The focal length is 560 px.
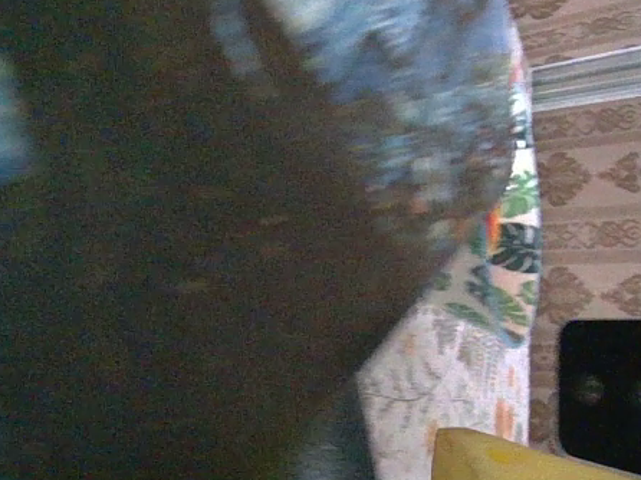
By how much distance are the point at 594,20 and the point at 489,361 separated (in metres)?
0.398

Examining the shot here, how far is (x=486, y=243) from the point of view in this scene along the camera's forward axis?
0.215 m

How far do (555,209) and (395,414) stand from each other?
0.491 meters

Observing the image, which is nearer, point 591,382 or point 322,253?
point 322,253

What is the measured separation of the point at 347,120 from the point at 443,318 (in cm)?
29.0

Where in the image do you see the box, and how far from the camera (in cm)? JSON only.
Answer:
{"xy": [394, 39], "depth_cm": 7.8}

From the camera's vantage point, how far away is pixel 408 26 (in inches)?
3.19

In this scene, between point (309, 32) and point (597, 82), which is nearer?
point (309, 32)

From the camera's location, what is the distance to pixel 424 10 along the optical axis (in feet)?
0.279

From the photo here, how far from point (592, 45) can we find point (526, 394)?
39.5 centimetres

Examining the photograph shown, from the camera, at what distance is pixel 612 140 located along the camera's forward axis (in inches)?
26.44

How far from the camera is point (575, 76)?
683mm

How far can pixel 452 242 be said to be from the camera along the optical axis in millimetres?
94

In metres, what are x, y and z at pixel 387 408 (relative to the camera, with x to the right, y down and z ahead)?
(0.031, 0.079, 0.262)

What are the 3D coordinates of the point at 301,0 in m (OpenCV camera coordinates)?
(-0.002, -0.026, 0.062)

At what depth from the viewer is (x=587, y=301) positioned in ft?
2.089

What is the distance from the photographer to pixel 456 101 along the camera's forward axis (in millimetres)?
95

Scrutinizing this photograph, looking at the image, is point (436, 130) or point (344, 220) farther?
point (436, 130)
